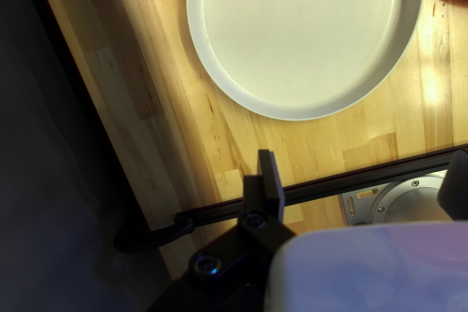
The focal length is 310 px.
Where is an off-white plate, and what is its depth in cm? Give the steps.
Pixel: (298, 55)
Endpoints: (200, 60), (398, 60)
Span in pixels = 398 - 200 = 198 px
Real span ≈ 22.3 cm
Distance = focal length * real span / span in pixels = 310 * 22.3 / 198 = 34.9 cm
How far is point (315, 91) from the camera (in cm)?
37.4
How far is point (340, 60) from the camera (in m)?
0.361
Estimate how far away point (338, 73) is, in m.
0.366
